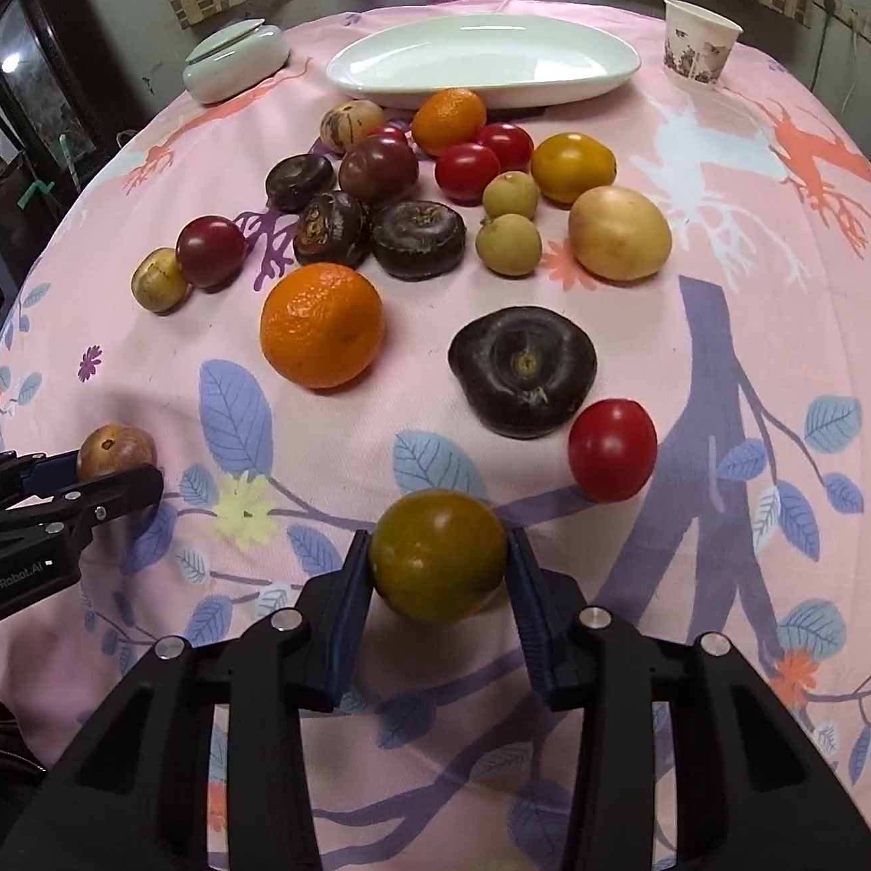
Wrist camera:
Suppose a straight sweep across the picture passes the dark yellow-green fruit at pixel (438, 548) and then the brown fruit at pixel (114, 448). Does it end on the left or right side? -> left
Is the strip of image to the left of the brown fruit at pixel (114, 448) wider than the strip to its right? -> no
